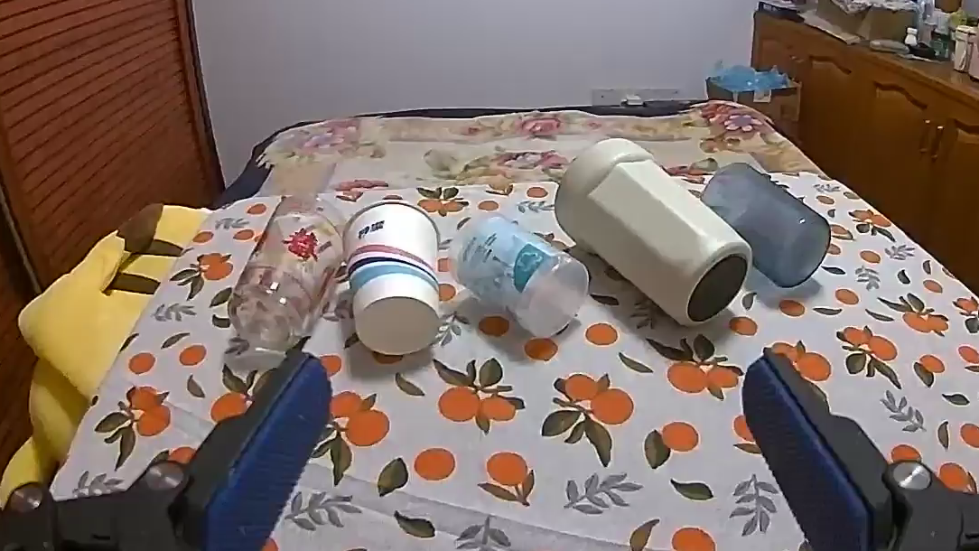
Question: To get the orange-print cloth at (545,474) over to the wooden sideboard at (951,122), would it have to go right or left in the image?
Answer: Right.

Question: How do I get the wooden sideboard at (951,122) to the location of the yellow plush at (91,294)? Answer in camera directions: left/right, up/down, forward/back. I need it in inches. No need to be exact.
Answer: 65 inches to the left, 13 inches down, 32 inches back.

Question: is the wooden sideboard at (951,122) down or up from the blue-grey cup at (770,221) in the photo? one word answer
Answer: Up.

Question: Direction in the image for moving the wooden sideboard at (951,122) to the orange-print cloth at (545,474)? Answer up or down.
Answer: Down.

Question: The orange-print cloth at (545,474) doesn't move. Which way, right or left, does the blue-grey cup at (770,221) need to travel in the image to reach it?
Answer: Left.

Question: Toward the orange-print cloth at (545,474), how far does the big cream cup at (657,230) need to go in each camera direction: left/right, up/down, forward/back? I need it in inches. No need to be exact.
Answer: 3 inches to the left, 5 inches down, 4 inches back.

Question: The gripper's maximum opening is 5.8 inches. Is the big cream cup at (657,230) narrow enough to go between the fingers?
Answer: Yes.

